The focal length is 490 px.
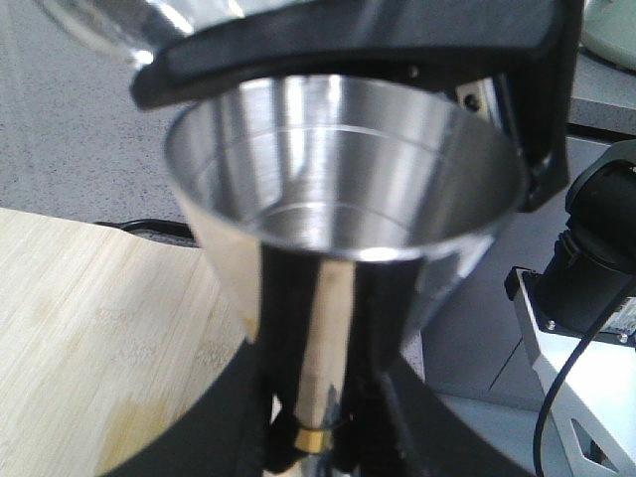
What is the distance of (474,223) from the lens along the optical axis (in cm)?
9.2

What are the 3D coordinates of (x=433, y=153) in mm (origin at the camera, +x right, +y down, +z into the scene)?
(23, -13, 99)

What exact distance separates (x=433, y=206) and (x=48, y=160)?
38.8cm

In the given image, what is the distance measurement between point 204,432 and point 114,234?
28.1 centimetres

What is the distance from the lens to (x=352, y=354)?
71 mm

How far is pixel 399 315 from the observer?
66 mm

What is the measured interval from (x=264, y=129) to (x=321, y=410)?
0.053 meters

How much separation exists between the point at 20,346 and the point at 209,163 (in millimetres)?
219

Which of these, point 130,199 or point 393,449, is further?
point 130,199

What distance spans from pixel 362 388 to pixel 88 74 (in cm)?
55.0

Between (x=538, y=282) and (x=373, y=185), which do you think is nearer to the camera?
(x=373, y=185)

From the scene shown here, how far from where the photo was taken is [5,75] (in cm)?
50.2

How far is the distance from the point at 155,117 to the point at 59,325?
0.271m

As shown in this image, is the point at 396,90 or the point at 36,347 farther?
the point at 36,347

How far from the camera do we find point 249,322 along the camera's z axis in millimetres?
74

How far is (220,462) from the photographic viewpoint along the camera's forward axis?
0.203 ft

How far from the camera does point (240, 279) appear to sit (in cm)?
6.6

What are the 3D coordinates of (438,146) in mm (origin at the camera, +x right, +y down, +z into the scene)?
(24, -14, 98)

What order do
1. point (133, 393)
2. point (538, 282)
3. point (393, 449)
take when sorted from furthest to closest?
1. point (538, 282)
2. point (133, 393)
3. point (393, 449)

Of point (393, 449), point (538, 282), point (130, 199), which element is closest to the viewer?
point (393, 449)

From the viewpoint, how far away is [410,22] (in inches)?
3.07

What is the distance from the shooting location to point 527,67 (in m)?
0.092

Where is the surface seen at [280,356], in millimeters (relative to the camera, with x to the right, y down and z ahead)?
(-6, 21, 75)
